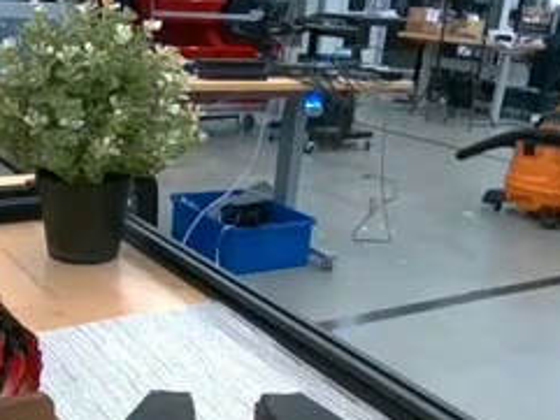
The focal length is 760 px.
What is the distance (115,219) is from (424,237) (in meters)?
3.271

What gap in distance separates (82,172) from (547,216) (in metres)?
3.987

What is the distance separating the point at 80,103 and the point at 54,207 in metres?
0.110

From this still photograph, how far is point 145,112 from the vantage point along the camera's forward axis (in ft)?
1.949

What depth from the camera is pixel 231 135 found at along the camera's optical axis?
4368mm

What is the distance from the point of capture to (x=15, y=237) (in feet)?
2.282

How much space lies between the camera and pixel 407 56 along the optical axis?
5.830 m

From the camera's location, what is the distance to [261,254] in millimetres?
3174

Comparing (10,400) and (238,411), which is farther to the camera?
(238,411)

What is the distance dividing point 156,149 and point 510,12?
17.534 ft

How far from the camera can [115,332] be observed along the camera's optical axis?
0.527 m

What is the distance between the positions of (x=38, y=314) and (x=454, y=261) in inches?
122.58

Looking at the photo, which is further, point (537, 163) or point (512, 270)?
point (537, 163)

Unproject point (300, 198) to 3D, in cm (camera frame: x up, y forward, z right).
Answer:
(5.8, 430.1, 9.7)

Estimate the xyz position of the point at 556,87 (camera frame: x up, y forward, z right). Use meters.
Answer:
(0.813, 5.578, 1.825)

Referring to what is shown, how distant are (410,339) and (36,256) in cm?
214.4

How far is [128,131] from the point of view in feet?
1.904

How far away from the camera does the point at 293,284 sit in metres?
3.051

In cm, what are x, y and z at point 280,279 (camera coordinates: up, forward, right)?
(-28.3, 306.5, -1.0)

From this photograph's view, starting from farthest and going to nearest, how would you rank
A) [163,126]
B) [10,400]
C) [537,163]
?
1. [537,163]
2. [163,126]
3. [10,400]

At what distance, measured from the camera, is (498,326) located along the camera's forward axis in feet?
9.381

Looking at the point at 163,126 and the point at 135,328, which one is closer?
the point at 135,328

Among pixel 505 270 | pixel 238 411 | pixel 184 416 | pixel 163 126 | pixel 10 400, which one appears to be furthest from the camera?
pixel 505 270
